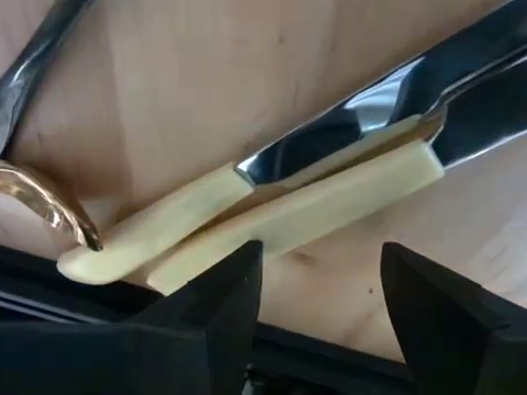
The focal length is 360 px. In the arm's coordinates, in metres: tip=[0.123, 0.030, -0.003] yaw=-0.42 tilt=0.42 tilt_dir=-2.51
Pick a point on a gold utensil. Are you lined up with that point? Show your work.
Gold utensil: at (38, 198)
Where the gripper would land: (326, 238)
Error right in the image ≈ -0.096 m
Error up in the image ≈ 0.010 m
Image right, in the arm's axes = (cos(yaw), sin(yaw)) = (cos(-0.42), sin(-0.42)) = (0.913, -0.408)
Image up, in the arm's axes = (-sin(yaw), cos(yaw)) = (0.408, 0.913)
Move = error right × image right + error up × image up = -0.096 × (0.913, -0.408) + 0.010 × (0.408, 0.913) = (-0.084, 0.048) m
Target = tip + move = (0.123, 0.030) + (-0.084, 0.048) = (0.039, 0.078) m
Distance to move = √((-0.084)² + 0.048²) = 0.097 m
Lined up (within 0.02 m)? 0.097 ≥ 0.02, so no
